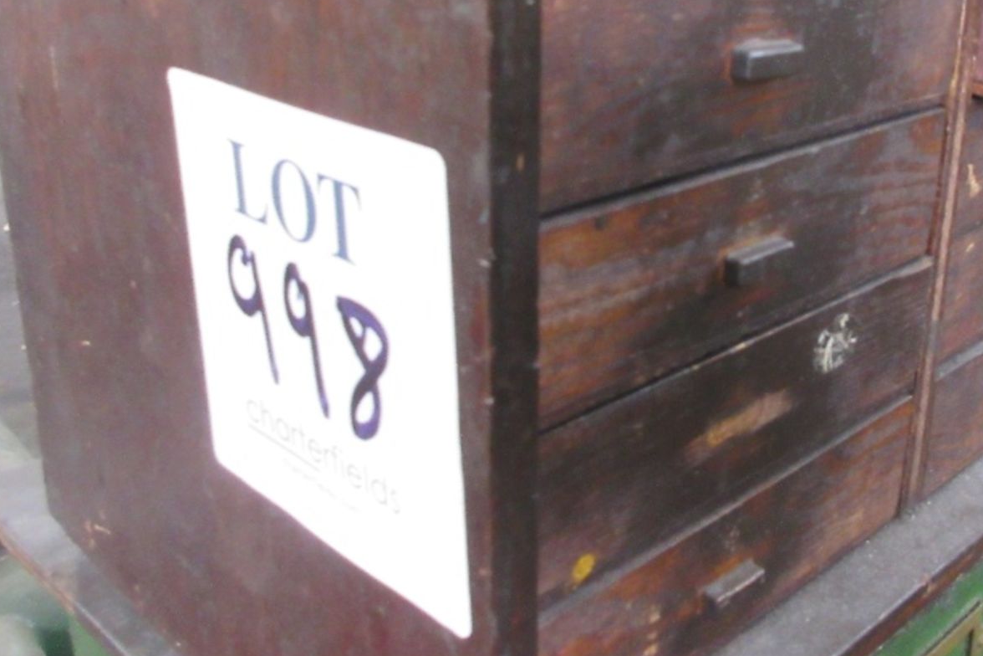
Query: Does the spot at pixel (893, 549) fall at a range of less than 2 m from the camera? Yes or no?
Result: yes
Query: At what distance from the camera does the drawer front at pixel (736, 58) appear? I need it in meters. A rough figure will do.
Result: 0.65 m
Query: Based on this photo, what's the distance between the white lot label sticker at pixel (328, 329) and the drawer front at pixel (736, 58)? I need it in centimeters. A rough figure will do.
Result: 19 cm
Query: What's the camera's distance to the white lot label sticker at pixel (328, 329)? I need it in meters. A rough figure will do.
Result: 0.62 m
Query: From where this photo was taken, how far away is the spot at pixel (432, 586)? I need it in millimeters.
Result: 609 mm
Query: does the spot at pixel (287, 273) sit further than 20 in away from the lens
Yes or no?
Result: yes
